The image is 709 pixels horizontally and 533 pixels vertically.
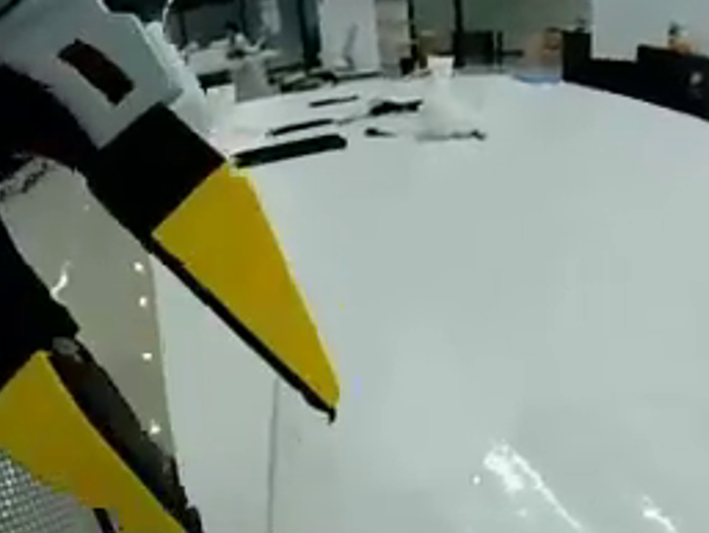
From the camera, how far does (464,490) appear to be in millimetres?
249

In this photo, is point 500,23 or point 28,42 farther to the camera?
point 500,23

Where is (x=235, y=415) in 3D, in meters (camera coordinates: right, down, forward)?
(-0.068, 0.082, 0.316)

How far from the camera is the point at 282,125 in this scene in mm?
1115

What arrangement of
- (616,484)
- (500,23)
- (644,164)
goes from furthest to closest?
(500,23) → (644,164) → (616,484)

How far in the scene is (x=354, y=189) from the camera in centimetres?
68.0

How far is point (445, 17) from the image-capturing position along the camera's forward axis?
6120mm

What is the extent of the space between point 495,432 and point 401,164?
1.765 ft

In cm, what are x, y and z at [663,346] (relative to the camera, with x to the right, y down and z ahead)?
(20.4, 4.3, 34.6)

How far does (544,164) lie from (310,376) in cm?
70.7

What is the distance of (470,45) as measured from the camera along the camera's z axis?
20.139 ft

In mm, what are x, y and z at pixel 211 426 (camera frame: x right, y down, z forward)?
(-81, 87, 309)

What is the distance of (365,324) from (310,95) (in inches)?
48.61

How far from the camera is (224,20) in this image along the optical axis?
6192mm

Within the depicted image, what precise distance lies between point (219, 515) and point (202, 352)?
150mm

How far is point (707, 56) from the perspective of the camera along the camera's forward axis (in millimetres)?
2192

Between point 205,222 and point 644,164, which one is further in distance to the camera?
point 644,164

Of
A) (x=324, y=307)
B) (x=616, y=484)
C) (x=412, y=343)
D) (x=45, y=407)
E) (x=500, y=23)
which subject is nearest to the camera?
(x=45, y=407)

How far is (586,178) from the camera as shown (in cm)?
69.1

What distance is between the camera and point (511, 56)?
6.032 metres

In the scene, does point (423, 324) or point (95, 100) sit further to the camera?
point (423, 324)

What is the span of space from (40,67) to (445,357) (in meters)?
0.286

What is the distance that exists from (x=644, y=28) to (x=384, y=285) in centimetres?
282.4
